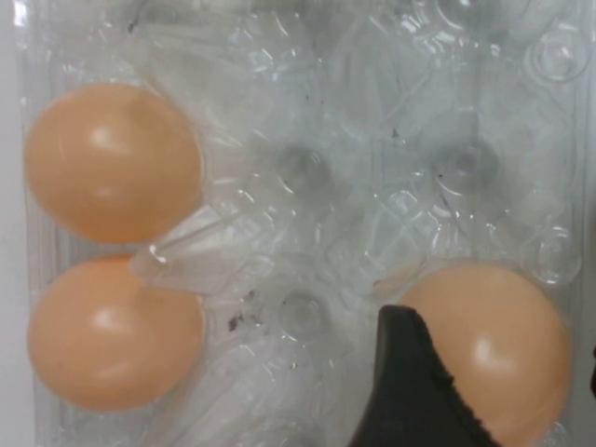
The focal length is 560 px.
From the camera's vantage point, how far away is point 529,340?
4.86 inches

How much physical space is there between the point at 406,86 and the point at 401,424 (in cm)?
11.3

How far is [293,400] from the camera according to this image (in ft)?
0.58

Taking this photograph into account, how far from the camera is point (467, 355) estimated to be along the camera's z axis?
121 mm

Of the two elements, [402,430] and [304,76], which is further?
[304,76]

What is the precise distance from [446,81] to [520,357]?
0.259 feet

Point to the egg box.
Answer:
[372,139]

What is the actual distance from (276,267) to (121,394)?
5.5cm

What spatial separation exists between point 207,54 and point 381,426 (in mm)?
132

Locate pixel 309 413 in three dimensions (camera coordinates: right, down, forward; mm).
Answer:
(3, 57, 175)

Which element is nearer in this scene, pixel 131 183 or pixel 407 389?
pixel 407 389

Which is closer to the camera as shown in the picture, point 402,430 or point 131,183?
point 402,430

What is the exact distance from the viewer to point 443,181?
163 millimetres

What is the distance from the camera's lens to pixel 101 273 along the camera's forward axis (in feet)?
0.54

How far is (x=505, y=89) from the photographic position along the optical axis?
157 millimetres

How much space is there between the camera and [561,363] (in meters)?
0.13

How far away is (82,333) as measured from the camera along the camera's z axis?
154mm

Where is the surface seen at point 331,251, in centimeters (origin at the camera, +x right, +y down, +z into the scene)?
(0.9, 0.7, 16.6)
